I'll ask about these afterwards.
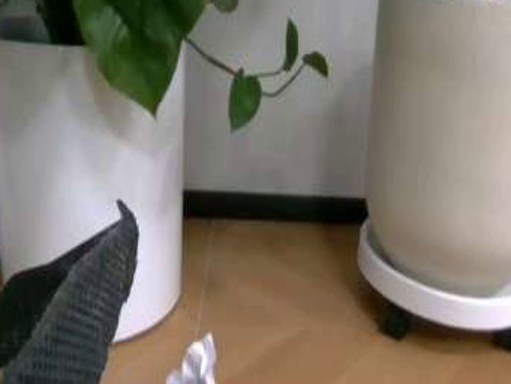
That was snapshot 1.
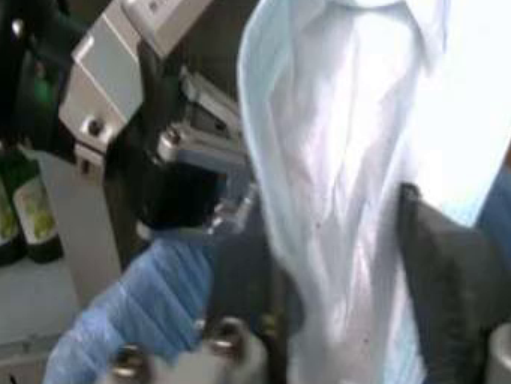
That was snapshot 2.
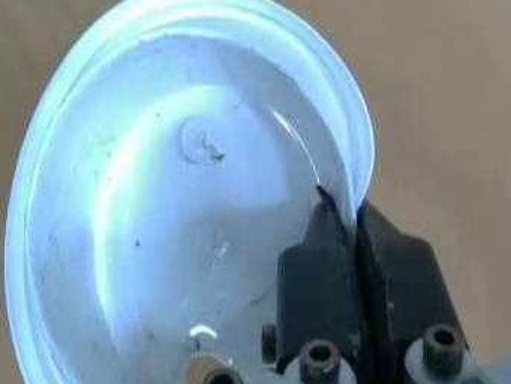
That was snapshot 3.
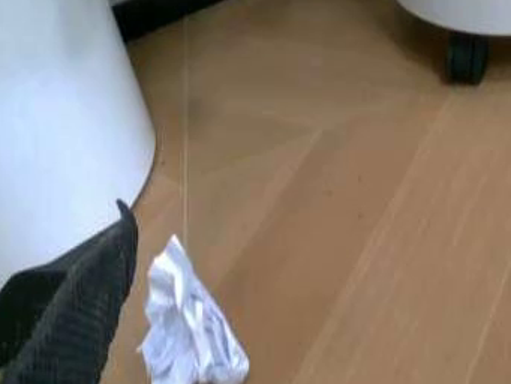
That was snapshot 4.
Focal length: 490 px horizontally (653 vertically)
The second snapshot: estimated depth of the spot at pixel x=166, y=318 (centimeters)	24
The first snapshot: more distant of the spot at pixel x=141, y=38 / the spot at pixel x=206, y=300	spot at pixel x=206, y=300
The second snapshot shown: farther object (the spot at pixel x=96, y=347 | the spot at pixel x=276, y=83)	spot at pixel x=96, y=347
